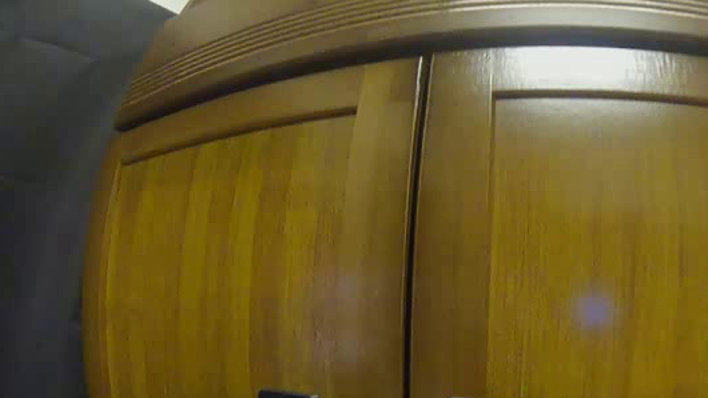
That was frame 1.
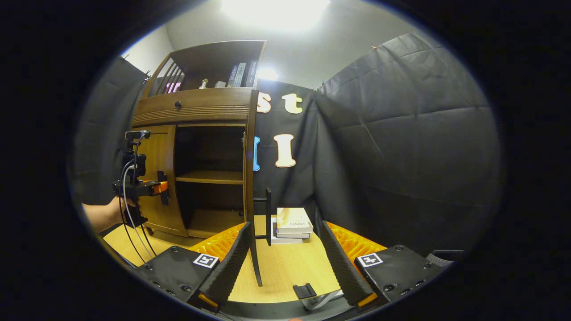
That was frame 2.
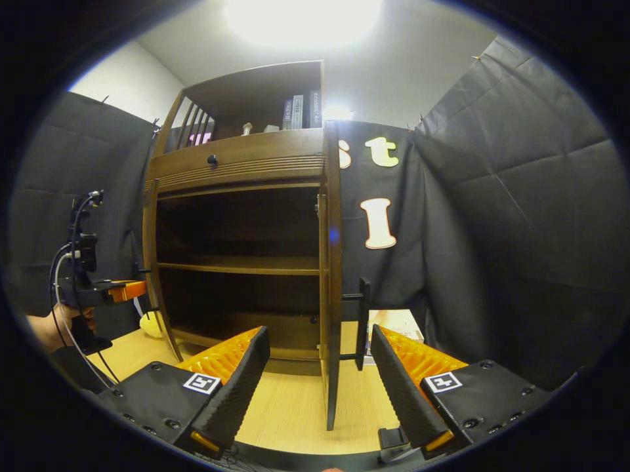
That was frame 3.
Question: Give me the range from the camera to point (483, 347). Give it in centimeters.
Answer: Around 51.9 centimeters.

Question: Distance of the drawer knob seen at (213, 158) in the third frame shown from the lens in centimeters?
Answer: I'd say 46.3 centimeters.

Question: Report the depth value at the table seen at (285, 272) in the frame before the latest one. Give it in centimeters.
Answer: Estimated at 39.6 centimeters.

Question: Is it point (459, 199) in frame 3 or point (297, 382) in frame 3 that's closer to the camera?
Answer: point (297, 382) in frame 3

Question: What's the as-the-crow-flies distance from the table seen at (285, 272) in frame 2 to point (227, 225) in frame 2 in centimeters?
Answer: About 37.4 centimeters.

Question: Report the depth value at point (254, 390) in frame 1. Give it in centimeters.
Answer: That's 20.6 centimeters.

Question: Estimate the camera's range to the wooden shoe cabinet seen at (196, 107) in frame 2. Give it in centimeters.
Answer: About 40.6 centimeters.

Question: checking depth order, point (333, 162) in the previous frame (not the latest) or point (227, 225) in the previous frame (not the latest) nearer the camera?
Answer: Point (227, 225) in the previous frame (not the latest) is closer to the camera.

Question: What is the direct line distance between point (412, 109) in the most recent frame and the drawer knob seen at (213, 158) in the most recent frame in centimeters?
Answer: They're about 163.7 centimeters apart.

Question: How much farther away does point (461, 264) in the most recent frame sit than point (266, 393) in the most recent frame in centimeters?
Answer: About 36.3 centimeters further away.

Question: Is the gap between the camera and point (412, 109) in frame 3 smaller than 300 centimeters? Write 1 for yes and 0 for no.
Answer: 1

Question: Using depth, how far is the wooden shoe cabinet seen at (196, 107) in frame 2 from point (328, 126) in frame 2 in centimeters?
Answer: Just about 97.5 centimeters.

